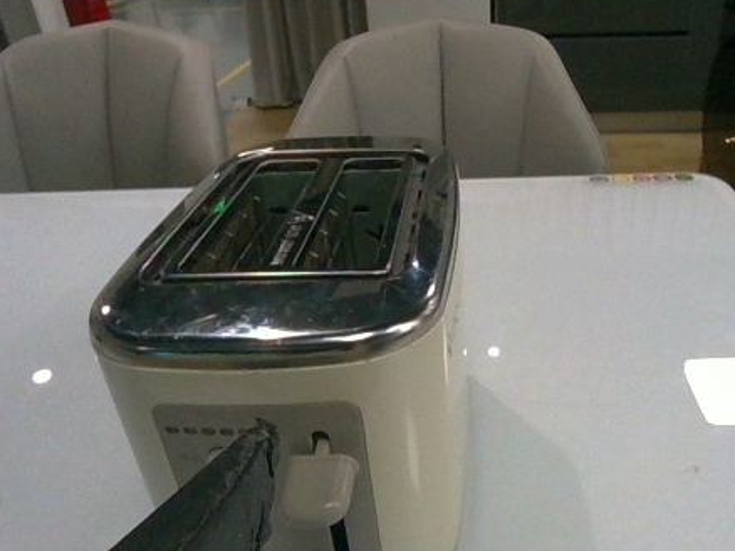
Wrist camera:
the cream toaster located at x=291, y=373 distance to camera:
24.9 cm
